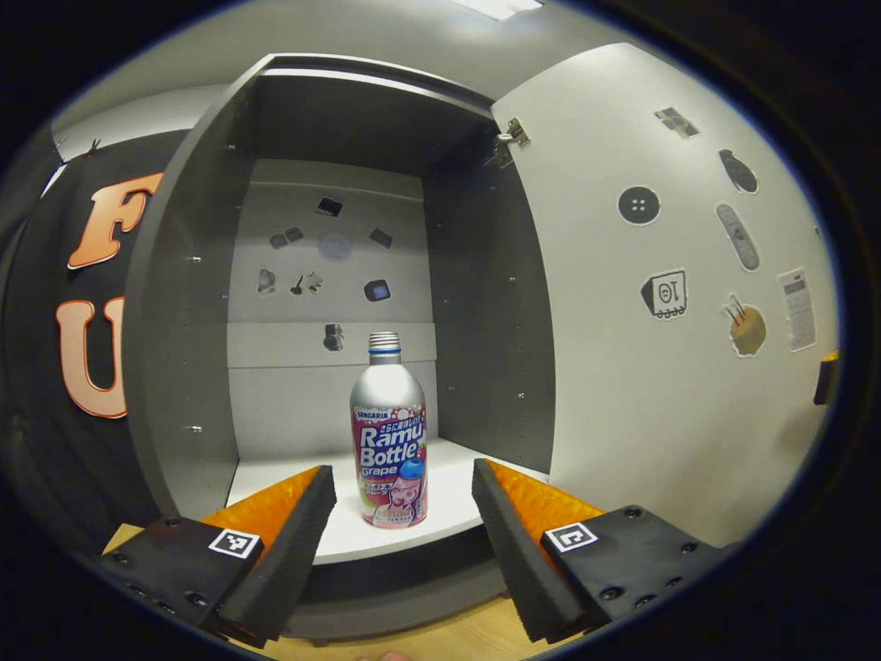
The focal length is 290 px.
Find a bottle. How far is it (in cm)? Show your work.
Pixel: (388, 431)
Edges: (351, 430), (426, 430)
Size in the image = 426 - 351 = 75 px
Actual size ≈ 5.9 cm
Distance = focal length * actual size / size in the image = 290 * 5.9 / 75 = 22.8 cm
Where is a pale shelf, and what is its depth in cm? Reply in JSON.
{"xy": [454, 514], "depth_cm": 22.6}
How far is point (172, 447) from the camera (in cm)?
13.9
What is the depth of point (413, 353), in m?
0.489
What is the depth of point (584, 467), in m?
0.213
